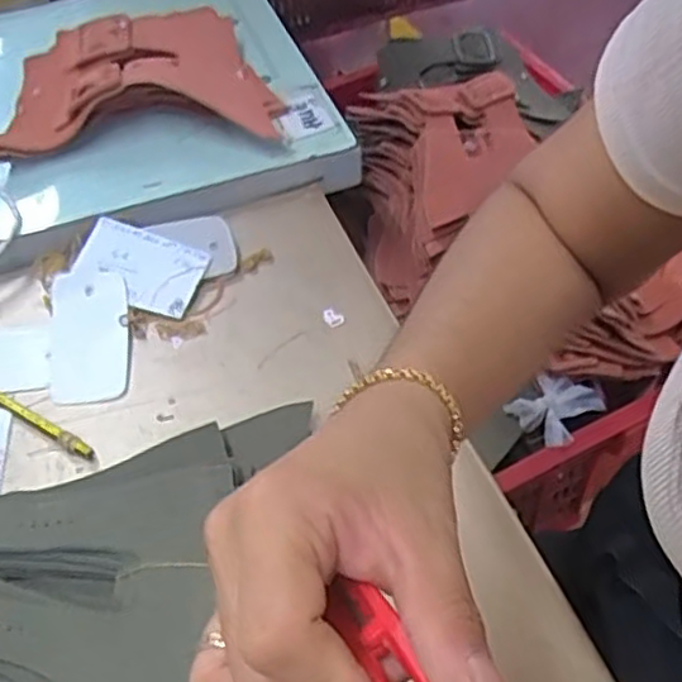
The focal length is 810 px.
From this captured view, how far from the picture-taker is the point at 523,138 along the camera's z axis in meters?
0.793

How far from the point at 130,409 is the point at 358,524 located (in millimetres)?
347

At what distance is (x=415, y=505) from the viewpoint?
22.5 cm

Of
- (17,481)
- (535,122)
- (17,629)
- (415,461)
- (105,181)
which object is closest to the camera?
(415,461)

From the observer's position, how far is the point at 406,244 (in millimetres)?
783

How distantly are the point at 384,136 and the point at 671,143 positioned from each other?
56.9 centimetres

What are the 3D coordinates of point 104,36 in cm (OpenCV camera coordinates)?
(-19.6, -24.9, 69.8)

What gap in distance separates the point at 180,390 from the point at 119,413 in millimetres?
42

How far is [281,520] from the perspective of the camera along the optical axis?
0.673 feet

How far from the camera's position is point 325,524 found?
0.687 feet

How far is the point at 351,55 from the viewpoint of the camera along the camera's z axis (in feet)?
4.944

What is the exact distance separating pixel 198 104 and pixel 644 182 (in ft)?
1.424

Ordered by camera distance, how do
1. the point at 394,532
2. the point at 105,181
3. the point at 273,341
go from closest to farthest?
the point at 394,532 < the point at 273,341 < the point at 105,181

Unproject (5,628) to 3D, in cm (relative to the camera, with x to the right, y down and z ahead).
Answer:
(-17.2, 14.8, 40.3)

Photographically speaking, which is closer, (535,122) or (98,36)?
(98,36)

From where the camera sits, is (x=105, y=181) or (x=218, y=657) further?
(x=105, y=181)

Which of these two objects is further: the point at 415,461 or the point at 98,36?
the point at 98,36

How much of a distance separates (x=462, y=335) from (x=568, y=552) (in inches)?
11.26

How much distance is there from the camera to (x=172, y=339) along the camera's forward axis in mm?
572

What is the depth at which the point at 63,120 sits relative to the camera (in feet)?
2.118

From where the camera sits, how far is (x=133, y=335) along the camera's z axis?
0.570 m

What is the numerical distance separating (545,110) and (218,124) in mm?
464

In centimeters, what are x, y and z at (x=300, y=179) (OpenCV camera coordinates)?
(-3.2, -12.6, 66.1)
